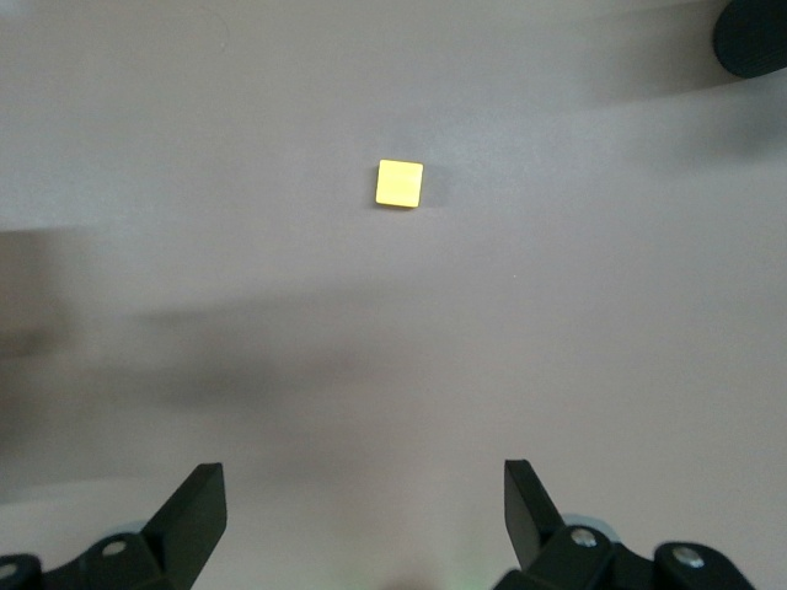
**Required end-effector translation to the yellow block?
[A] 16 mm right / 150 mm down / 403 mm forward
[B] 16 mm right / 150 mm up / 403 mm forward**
B

